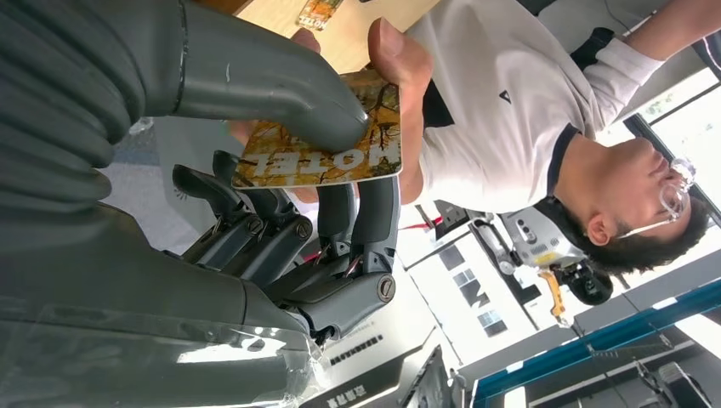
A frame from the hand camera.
How far away does the spot at pixel (569, 111) sit from the point where this was shot? No need to be exact. Don't use digits.
six hundred nineteen millimetres

distance from camera to the spot at pixel (522, 129)? No need to be exact. Don't use digits.
six hundred fourteen millimetres

Tell me how far into the scene the spot at pixel (559, 116) sits, measured from the camera. No need to be exact. Don't use digits.
six hundred sixteen millimetres

What is the distance between the camera and the spot at pixel (508, 53)? No need to be exact. Don't use digits.
five hundred ninety-three millimetres

Work out how far the spot at pixel (565, 99) is from the camera's viewpoint. No need to be exact. Don't use digits.
six hundred fifteen millimetres

what's the real distance the spot at pixel (569, 111) to the spot at pixel (522, 129)
No need to be exact. Don't use digits.
eighty-six millimetres

How distant is the spot at pixel (559, 116) from the spot at pixel (565, 99)? No need to be exact. Don't use digits.
twenty-eight millimetres

